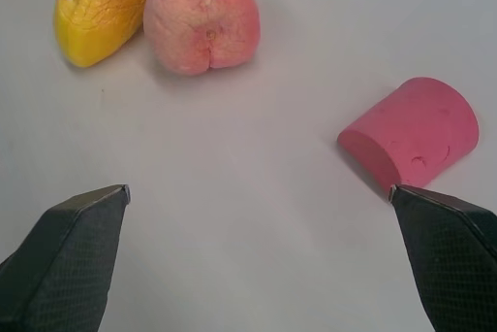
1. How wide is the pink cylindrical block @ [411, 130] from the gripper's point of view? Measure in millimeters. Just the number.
58
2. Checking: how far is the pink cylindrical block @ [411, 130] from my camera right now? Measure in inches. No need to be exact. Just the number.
7
